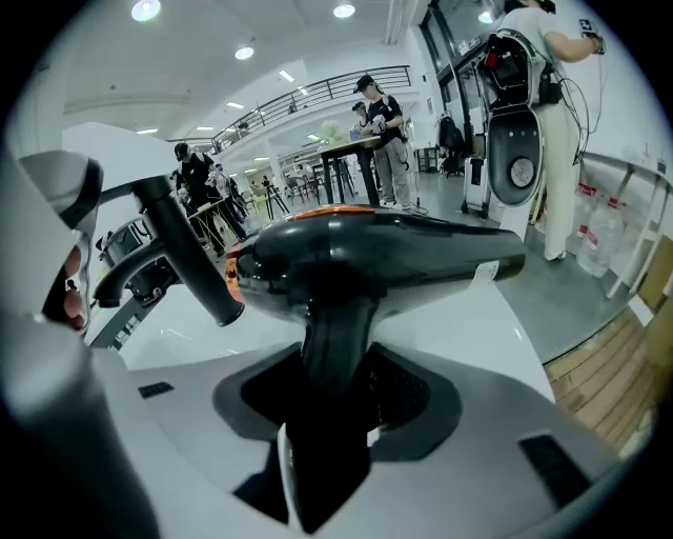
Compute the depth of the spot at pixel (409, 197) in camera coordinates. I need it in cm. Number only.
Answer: 163.7
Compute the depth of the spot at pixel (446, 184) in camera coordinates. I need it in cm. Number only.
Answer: 241.5
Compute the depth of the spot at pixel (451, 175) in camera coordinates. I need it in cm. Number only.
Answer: 315.4
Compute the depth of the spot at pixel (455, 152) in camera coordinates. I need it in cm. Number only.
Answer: 264.6
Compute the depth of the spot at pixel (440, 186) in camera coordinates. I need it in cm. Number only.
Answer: 233.0
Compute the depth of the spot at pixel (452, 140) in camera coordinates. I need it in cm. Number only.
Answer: 242.7
